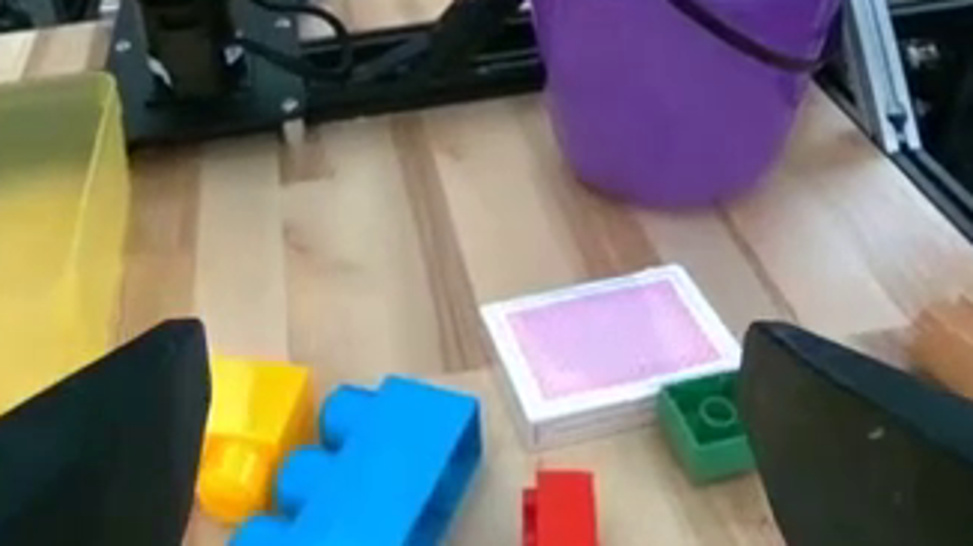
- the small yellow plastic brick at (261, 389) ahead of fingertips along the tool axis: 22.9 centimeters
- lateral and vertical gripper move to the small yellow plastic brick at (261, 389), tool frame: 6.3 centimeters left, 13.9 centimeters down
